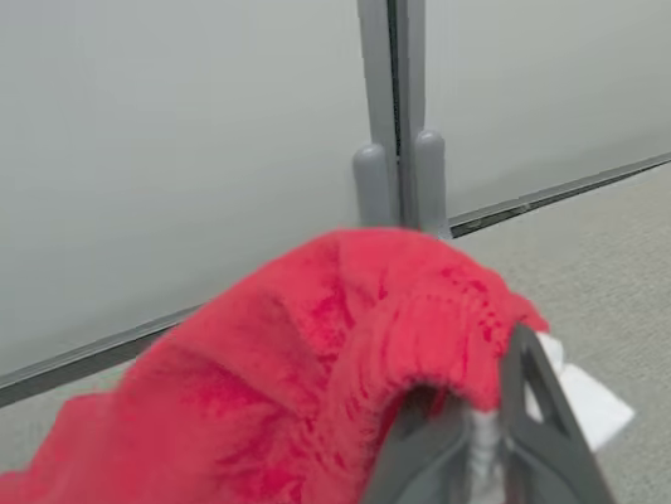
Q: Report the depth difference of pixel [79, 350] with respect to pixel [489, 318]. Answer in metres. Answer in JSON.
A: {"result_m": 0.715}
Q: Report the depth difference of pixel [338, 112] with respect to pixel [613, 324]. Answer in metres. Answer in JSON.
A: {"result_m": 0.312}
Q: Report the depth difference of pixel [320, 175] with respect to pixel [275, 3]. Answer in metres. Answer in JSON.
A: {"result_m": 0.152}
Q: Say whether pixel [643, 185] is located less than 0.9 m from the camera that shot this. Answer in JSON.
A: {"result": true}
